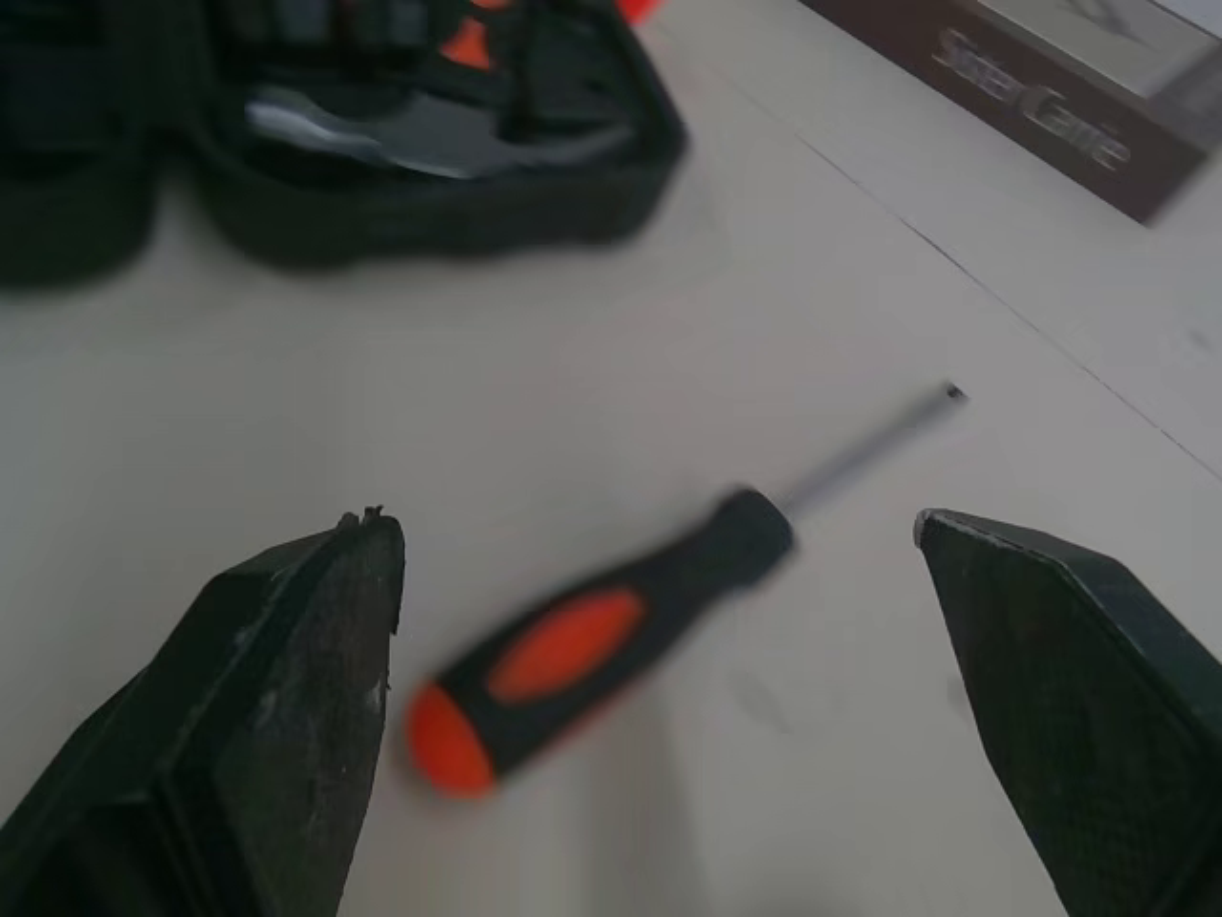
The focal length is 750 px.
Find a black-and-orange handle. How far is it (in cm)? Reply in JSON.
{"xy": [537, 679], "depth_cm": 13.1}
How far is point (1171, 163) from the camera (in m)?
0.32
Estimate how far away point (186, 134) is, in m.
0.19
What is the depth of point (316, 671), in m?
0.07
